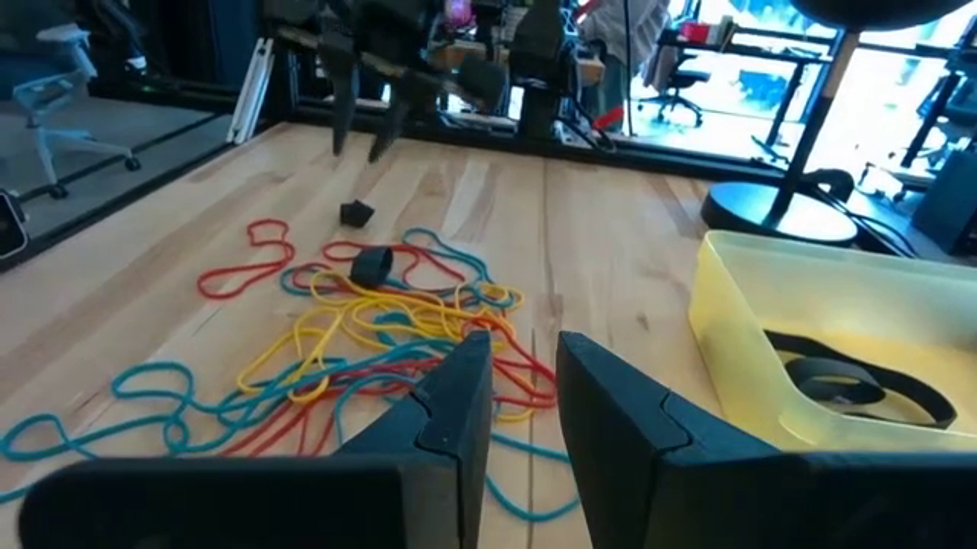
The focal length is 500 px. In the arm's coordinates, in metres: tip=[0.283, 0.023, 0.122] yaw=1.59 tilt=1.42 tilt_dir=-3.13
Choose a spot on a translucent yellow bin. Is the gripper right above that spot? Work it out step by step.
Translucent yellow bin: pixel (887, 307)
Going straight down, the gripper lands: below the picture
Offset right in the picture ≈ 0.308 m
Offset up in the picture ≈ 0.233 m
Picture right, in the arm's axes = (cos(yaw), sin(yaw)) = (cos(1.59), sin(1.59)) = (-0.019, 1.000)
Picture up, in the arm's axes = (-sin(yaw), cos(yaw)) = (-1.000, -0.019)
Move = offset right · picture right + offset up · picture up = 0.308 · (-0.019, 1.000) + 0.233 · (-1.000, -0.019) = (-0.239, 0.304) m
Target = tip + move = (0.283, 0.023) + (-0.239, 0.304) = (0.044, 0.327) m
Distance to move = √((-0.239)² + 0.304²) = 0.387 m
Lined up (within 0.02 m)? 0.387 ≥ 0.02, so no
